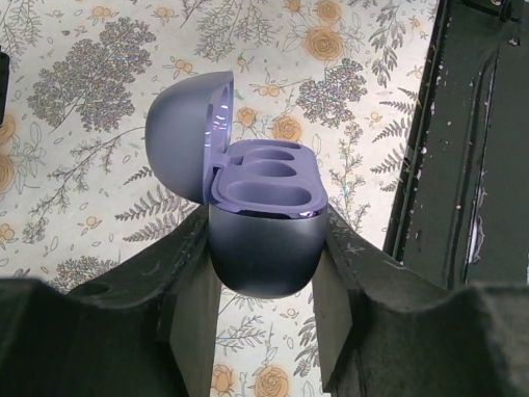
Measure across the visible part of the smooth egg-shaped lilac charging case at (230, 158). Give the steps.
Physical size ≈ 6.3 cm
Opposite edges: (182, 81), (307, 282)
Apparent size = √((307 - 182)² + (282 - 81)²) = 237 px
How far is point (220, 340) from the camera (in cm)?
35.0
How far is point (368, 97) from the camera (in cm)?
44.5
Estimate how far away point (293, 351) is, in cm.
35.6
